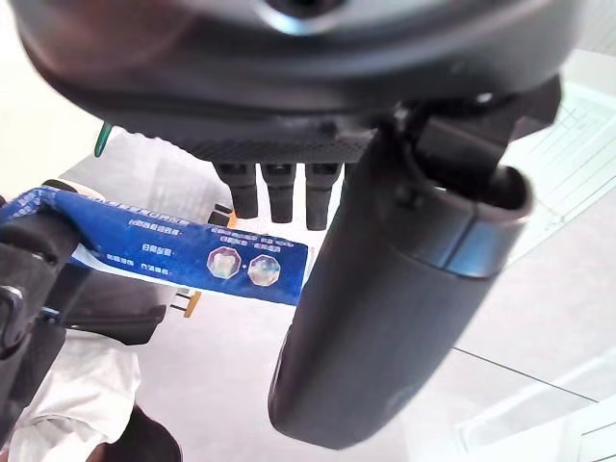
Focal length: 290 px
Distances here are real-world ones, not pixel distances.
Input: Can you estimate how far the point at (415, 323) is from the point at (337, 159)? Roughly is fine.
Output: Roughly 5cm.
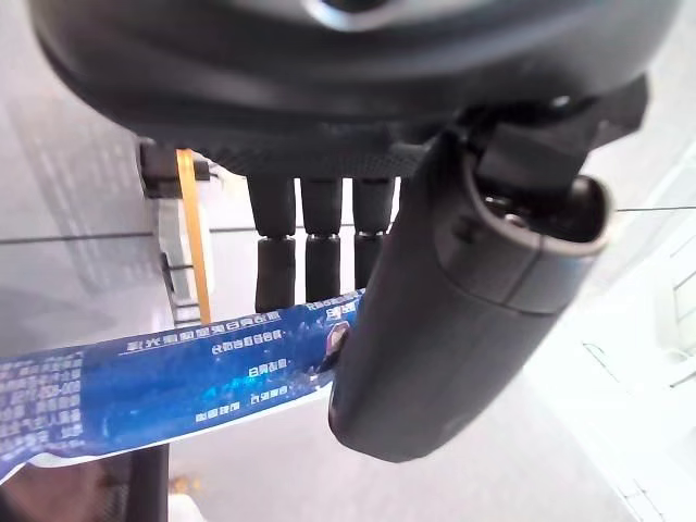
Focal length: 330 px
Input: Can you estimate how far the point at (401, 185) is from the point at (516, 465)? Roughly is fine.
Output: Roughly 119cm.
